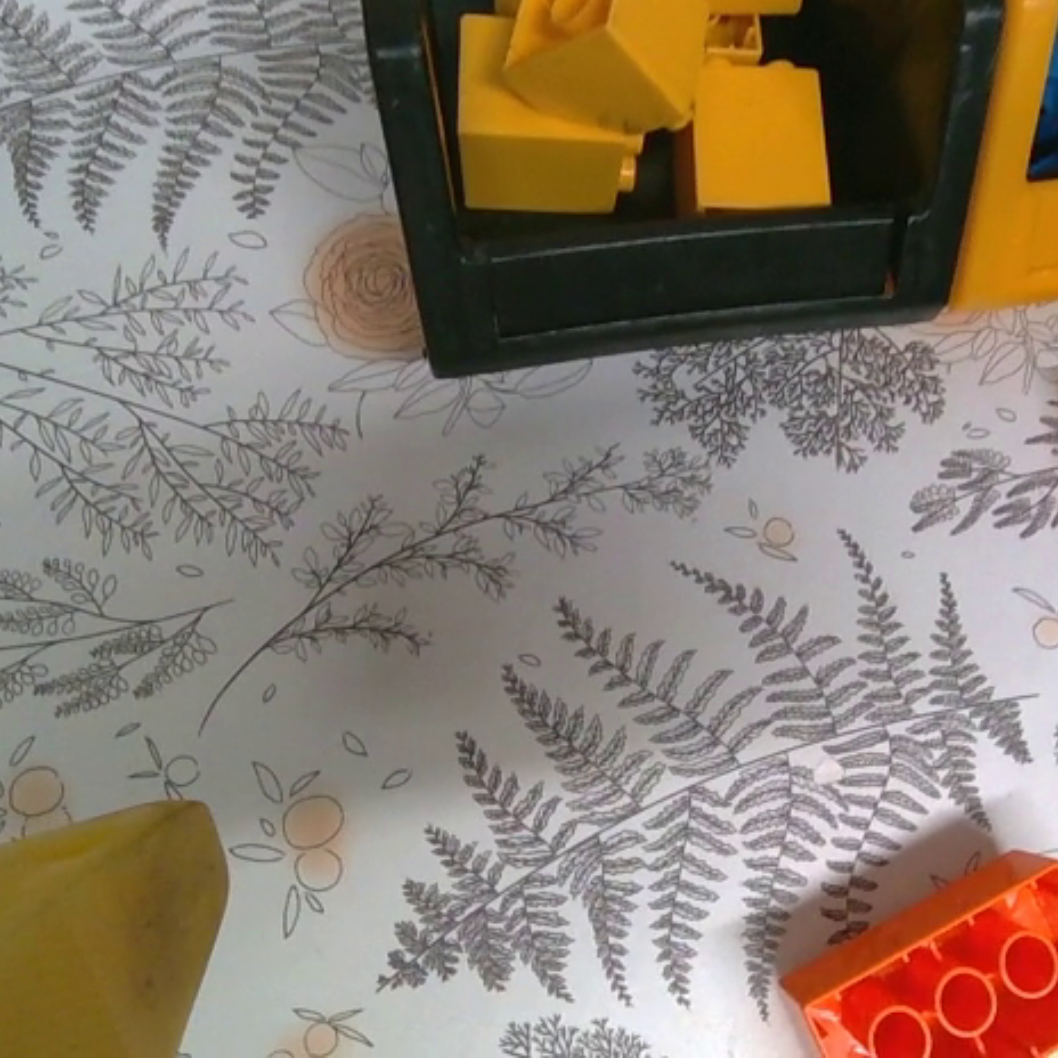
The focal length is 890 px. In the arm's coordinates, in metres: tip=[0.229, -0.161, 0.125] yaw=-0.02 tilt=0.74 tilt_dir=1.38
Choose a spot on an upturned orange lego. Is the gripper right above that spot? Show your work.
Upturned orange lego: pixel (970, 967)
Where the gripper would land: (587, 797)
Gap right in the picture ≈ 0.078 m
Gap up in the picture ≈ -0.034 m
Picture right, in the arm's axes = (cos(yaw), sin(yaw)) = (cos(-0.02), sin(-0.02)) = (1.000, -0.020)
Picture up, in the arm's axes = (-sin(yaw), cos(yaw)) = (0.020, 1.000)
Move = gap right · picture right + gap up · picture up = 0.078 · (1.000, -0.020) + (-0.034) · (0.020, 1.000) = (0.077, -0.036) m
New position = tip + move = (0.229, -0.161) + (0.077, -0.036) = (0.306, -0.197) m
Distance to move = √(0.077² + (-0.036)²) = 0.085 m
Lined up (within 0.02 m)? 0.085 ≥ 0.02, so no
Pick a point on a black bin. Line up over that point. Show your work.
Black bin: pixel (685, 306)
Where the gripper would land: (587, 797)
Gap right in the picture ≈ 0.018 m
Gap up in the picture ≈ 0.103 m
Picture right, in the arm's axes = (cos(yaw), sin(yaw)) = (cos(-0.02), sin(-0.02)) = (1.000, -0.020)
Picture up, in the arm's axes = (-sin(yaw), cos(yaw)) = (0.020, 1.000)
Move = gap right · picture right + gap up · picture up = 0.018 · (1.000, -0.020) + 0.103 · (0.020, 1.000) = (0.020, 0.103) m
New position = tip + move = (0.229, -0.161) + (0.020, 0.103) = (0.249, -0.058) m
Distance to move = √(0.020² + 0.103²) = 0.105 m
Lined up already (within 0.02 m)? 0.105 ≥ 0.02, so no
